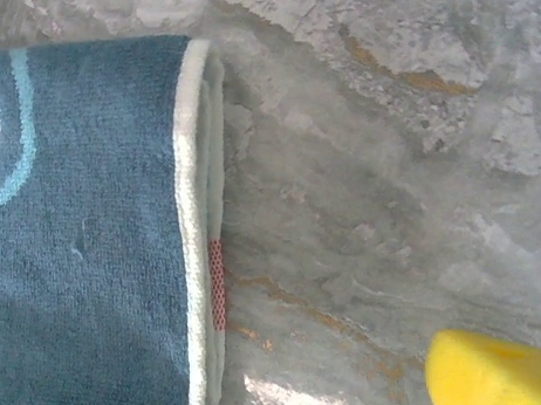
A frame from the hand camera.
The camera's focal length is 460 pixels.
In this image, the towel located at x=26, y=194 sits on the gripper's left.
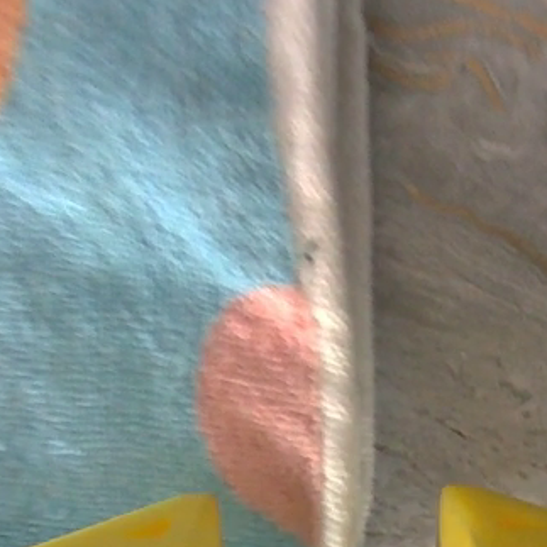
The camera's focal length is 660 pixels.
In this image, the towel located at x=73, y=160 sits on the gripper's left.
